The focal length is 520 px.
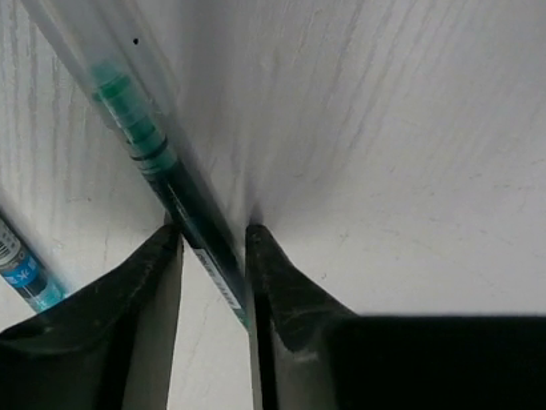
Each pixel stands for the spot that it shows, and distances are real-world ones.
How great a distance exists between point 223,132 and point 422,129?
0.048m

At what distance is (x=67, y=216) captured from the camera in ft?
0.459

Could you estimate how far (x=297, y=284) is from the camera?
0.099 m

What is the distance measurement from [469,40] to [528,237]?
71 mm

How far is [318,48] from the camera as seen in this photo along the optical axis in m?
0.110

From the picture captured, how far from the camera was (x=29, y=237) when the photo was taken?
145 millimetres

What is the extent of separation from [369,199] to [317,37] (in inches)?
1.98

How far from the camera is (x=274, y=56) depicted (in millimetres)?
111

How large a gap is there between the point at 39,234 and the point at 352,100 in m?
0.094

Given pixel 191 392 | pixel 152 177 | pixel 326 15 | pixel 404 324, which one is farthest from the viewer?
pixel 191 392

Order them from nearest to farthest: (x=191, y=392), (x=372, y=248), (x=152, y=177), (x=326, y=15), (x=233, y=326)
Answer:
(x=326, y=15) → (x=152, y=177) → (x=372, y=248) → (x=233, y=326) → (x=191, y=392)

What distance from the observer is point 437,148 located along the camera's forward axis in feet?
0.432

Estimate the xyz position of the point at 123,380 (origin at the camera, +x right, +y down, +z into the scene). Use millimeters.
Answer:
(-23, 27, 81)

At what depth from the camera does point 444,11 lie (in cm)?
10.6

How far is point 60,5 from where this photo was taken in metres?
0.099

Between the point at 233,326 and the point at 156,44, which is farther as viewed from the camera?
the point at 233,326

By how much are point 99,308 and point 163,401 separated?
49 millimetres

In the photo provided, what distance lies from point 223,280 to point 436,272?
0.216 feet

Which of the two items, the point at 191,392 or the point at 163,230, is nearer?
the point at 163,230

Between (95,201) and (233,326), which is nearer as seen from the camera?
(95,201)

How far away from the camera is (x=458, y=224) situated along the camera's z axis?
0.498 ft

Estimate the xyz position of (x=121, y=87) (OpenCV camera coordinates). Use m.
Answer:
(-0.034, -0.026, 0.113)

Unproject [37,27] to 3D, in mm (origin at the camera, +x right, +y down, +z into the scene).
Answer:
(-48, -36, 102)
